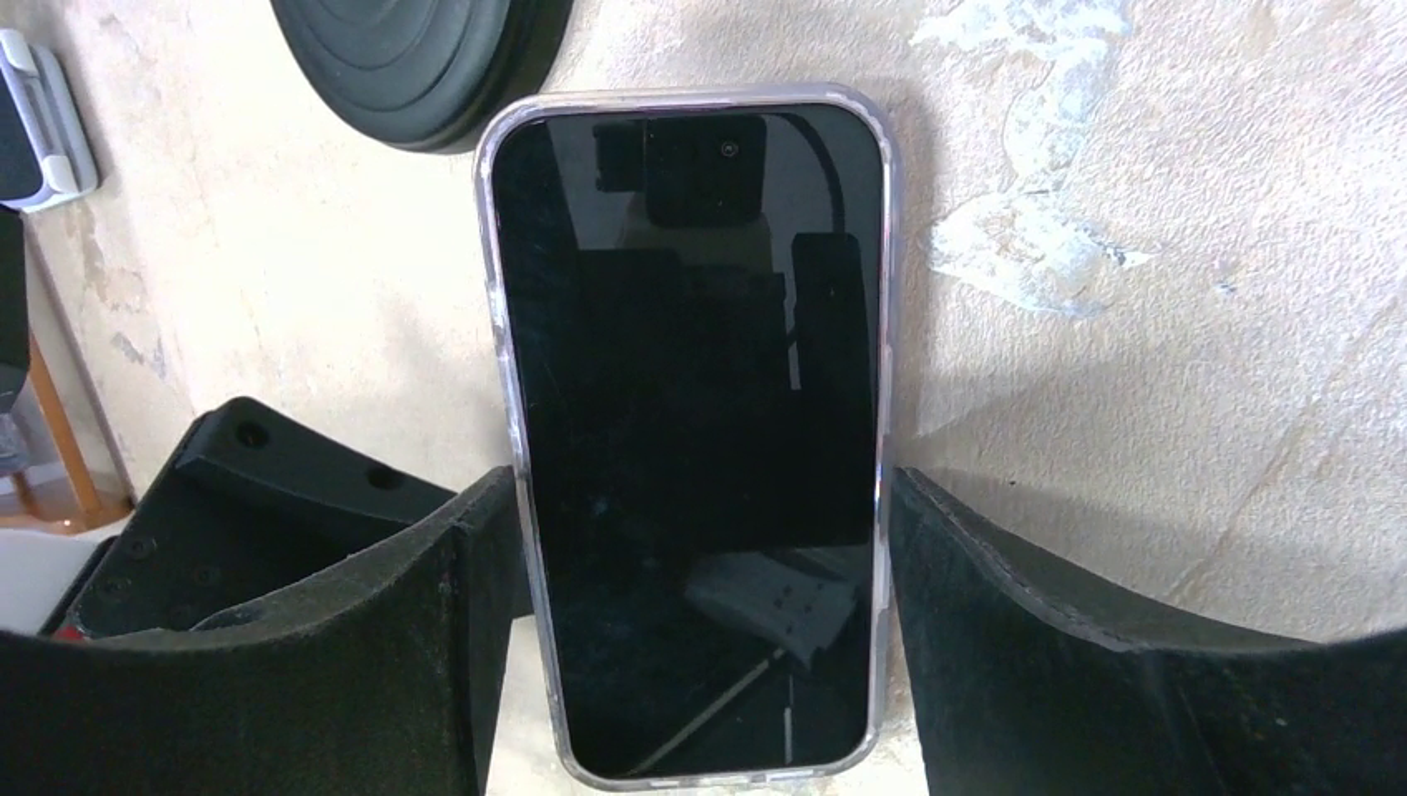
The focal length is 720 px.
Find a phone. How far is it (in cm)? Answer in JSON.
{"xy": [689, 332], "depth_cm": 13.3}
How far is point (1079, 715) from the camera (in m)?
0.069
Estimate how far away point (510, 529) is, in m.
0.131
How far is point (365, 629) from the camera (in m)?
0.077
